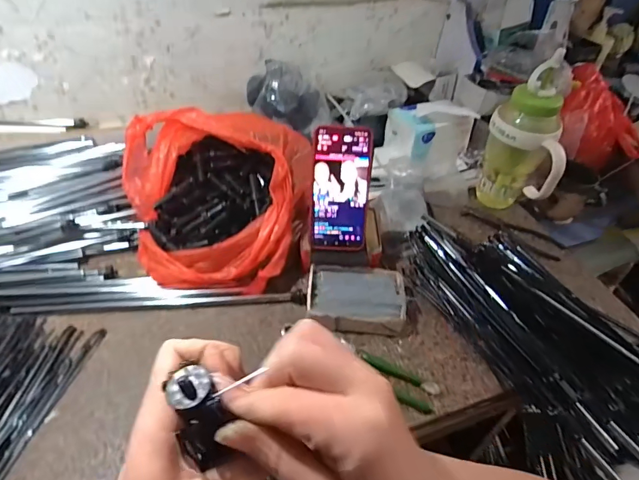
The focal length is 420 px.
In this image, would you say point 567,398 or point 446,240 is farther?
point 446,240

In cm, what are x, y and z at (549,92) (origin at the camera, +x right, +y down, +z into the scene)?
(34.6, -22.2, 63.0)

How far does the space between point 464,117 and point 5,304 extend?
30.78 inches

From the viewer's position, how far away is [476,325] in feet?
1.86

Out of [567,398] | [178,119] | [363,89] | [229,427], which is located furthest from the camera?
[363,89]

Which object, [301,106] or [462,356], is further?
[301,106]

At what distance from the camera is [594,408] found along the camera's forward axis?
1.609ft

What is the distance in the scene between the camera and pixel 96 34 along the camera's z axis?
0.69 meters

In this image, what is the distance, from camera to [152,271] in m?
0.57

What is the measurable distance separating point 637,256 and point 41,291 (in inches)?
48.29

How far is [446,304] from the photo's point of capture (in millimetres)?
593

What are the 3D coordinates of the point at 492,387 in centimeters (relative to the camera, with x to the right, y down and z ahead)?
(21.5, 18.2, 52.1)

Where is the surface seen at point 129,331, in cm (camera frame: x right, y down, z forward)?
(-23.9, 11.6, 54.3)

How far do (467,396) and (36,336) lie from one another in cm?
53.2

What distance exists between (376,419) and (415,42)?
912 millimetres

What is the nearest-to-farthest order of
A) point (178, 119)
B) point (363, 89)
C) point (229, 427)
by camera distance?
point (229, 427) < point (178, 119) < point (363, 89)

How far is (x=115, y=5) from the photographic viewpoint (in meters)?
0.68

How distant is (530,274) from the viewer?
0.63 m

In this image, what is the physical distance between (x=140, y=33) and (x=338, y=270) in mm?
518

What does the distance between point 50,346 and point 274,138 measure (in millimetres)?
398

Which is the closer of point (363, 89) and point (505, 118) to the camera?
point (505, 118)

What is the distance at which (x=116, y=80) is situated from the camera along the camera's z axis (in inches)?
29.65

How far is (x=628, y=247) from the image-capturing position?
0.98 metres
